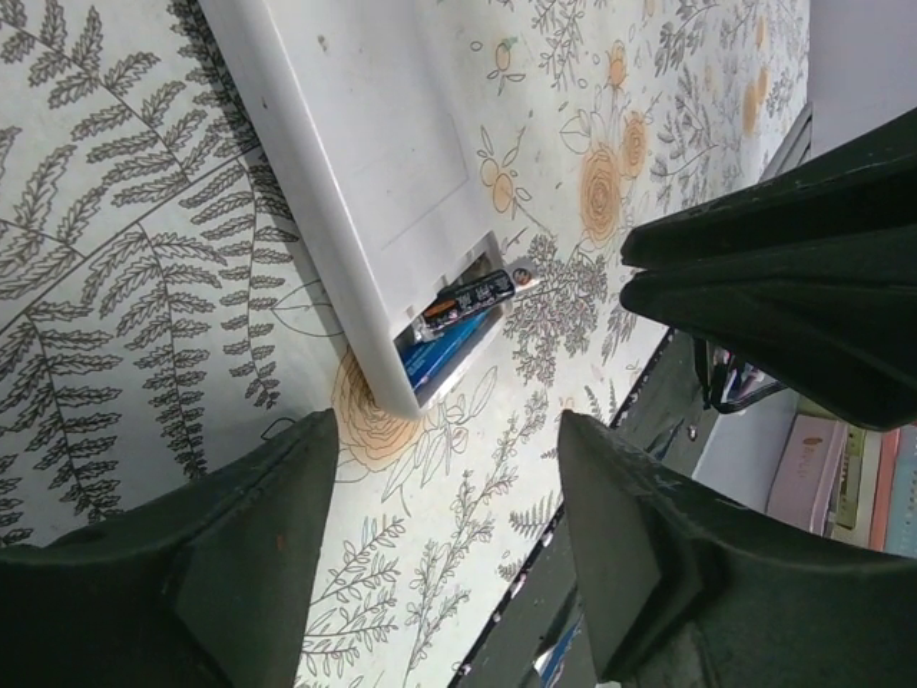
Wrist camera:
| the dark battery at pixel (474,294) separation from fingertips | 39 mm |
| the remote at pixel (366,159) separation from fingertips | 64 mm |
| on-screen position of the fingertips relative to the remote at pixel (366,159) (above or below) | below |
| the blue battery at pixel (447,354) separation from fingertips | 27 mm |
